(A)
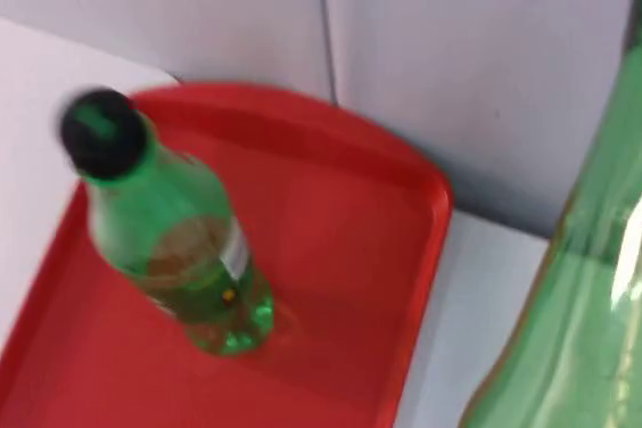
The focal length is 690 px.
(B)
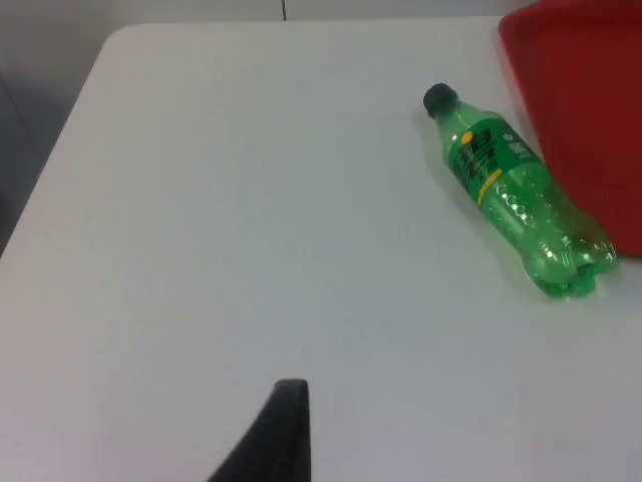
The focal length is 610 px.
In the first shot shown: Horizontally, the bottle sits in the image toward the left.
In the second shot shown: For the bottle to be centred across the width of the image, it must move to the left.
